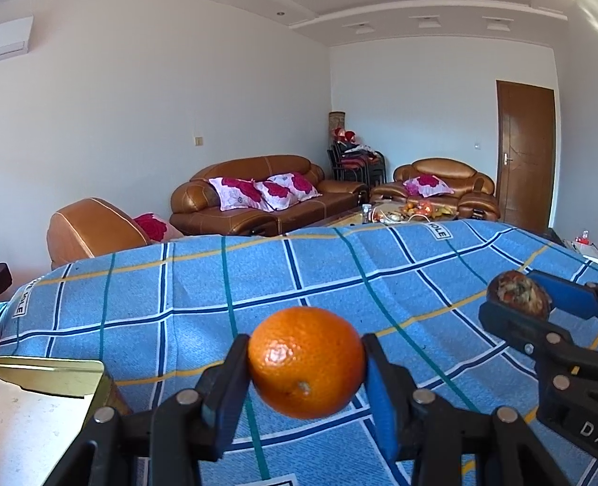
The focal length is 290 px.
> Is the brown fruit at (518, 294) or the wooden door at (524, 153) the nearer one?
the brown fruit
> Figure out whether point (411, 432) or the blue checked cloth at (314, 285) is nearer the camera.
point (411, 432)
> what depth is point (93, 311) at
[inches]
10.6 inches
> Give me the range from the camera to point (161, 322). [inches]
10.8 inches
